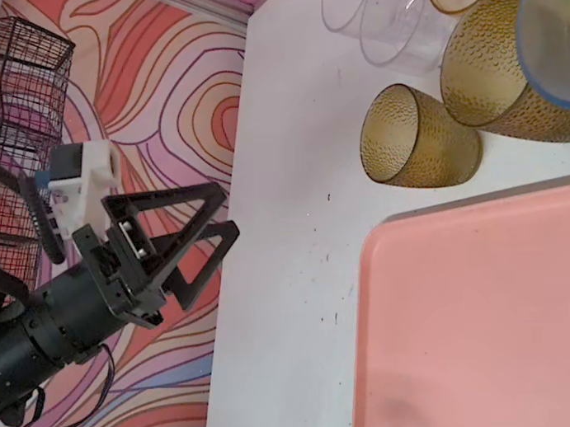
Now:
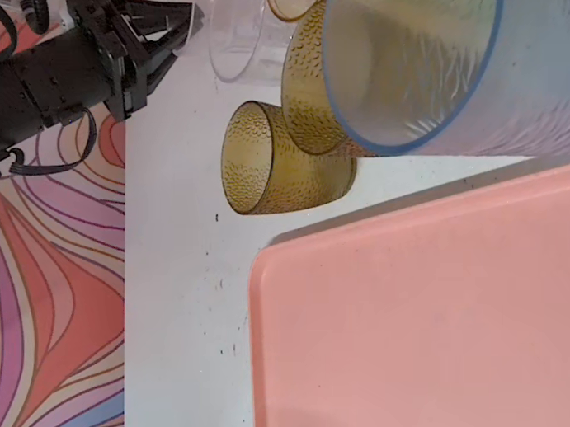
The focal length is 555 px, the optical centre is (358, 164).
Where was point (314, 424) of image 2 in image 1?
[416, 387]
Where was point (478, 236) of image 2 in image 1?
out of view
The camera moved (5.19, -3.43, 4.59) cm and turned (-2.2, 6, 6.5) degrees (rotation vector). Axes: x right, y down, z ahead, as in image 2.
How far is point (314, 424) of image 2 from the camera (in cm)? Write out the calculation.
Match in image 1: (416, 387)
Lens distortion: small, but non-square pixels can throw off triangulation
Depth by eye ≈ 42.8 cm
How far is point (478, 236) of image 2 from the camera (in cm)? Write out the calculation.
Match in image 1: out of view, so can't triangulate
Depth by eye ≈ 32.2 cm
